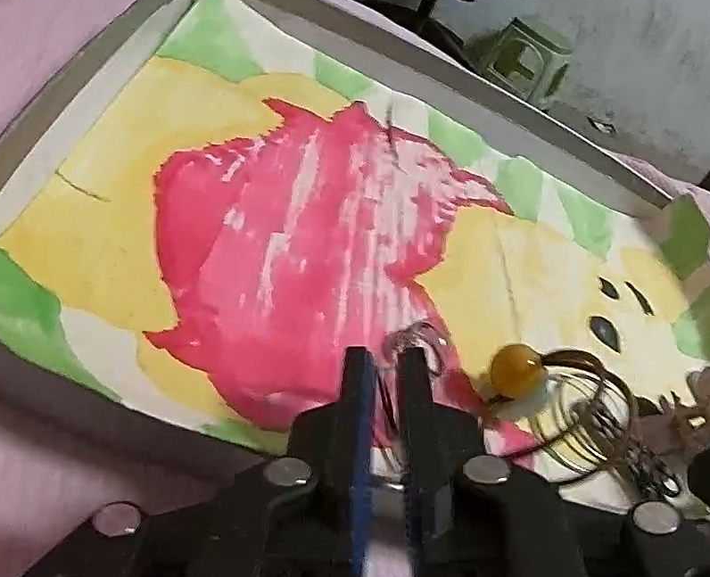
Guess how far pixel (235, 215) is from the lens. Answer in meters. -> Close to 0.190 meters.
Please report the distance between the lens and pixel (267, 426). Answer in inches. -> Pixel (267, 426) sits about 5.4 inches away.
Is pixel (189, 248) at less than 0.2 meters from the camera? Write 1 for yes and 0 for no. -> 1
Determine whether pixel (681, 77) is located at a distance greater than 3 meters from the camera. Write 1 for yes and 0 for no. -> 0
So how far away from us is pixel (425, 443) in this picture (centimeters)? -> 9.2 centimeters.
